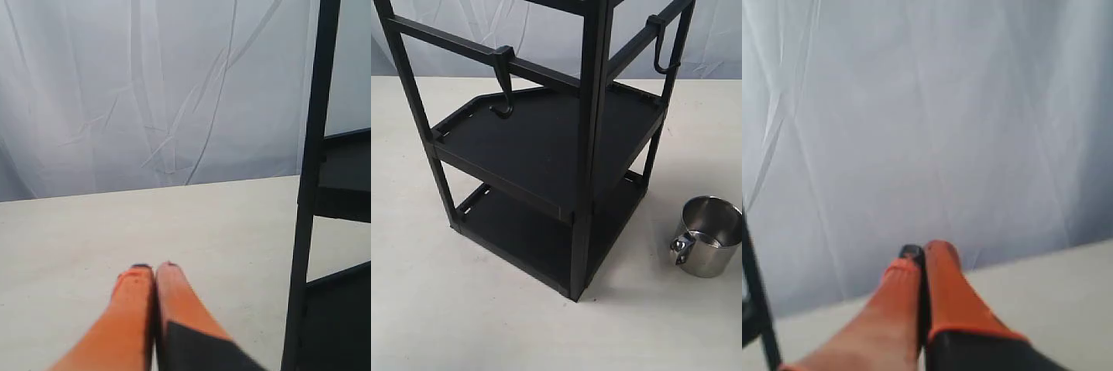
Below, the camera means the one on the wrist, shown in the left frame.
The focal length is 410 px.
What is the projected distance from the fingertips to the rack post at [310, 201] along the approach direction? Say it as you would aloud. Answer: fourteen centimetres
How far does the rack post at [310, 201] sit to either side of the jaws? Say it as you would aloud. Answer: right by ten centimetres
